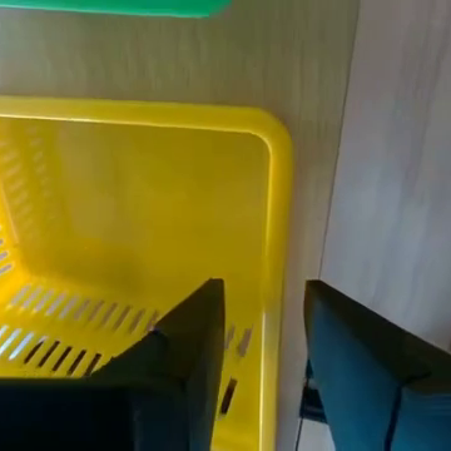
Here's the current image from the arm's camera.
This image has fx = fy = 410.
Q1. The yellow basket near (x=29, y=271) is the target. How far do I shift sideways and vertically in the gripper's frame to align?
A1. 0.115 metres to the left, 0.035 metres down

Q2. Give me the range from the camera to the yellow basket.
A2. 0.206 metres

